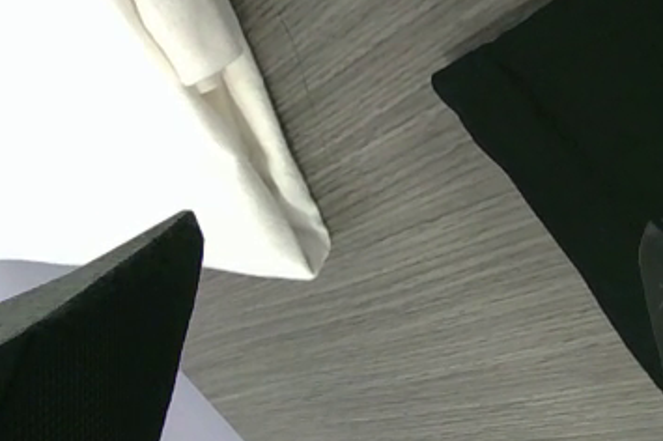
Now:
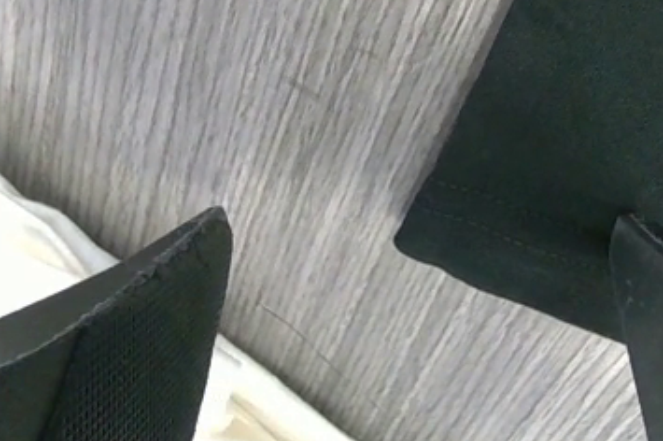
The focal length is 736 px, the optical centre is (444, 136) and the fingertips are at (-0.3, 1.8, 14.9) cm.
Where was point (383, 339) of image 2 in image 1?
[359, 98]
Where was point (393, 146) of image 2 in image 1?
out of view
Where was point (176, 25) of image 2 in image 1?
out of view
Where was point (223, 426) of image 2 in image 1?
[203, 89]
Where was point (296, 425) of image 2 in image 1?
[259, 122]
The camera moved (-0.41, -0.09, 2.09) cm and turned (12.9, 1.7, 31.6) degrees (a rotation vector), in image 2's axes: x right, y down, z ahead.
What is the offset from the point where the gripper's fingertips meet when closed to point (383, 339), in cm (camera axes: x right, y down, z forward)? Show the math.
Match in image 1: (359, 98)
Lens distortion: small, but the point shifts too little to triangulate reliably
Depth ≈ 17.7 cm
Right of the camera = (x − centre x) × depth ÷ focal length = (383 − 444) × 17.7 ÷ 736 = -1.5 cm
Down from the camera = (y − centre y) × depth ÷ focal length = (339 − 136) × 17.7 ÷ 736 = 4.9 cm
Offset = (right, down, depth) − fingertips = (-1.5, 4.9, 17.7) − (-0.3, 1.8, 14.9) = (-1.2, 3.1, 2.8) cm
Would closing now pinch that exact spot? no
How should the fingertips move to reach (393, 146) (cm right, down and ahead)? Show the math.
Match in image 1: out of view, so can't triangulate
Depth ≈ 15.0 cm
Right of the camera = (x − centre x) × depth ÷ focal length = (393 − 444) × 15.0 ÷ 736 = -1.0 cm
Down from the camera = (y − centre y) × depth ÷ focal length = (146 − 136) × 15.0 ÷ 736 = 0.2 cm
Offset = (right, down, depth) − fingertips = (-1.0, 0.2, 15.0) − (-0.3, 1.8, 14.9) = (-0.7, -1.6, 0.1) cm
Would closing now pinch that exact spot? maybe
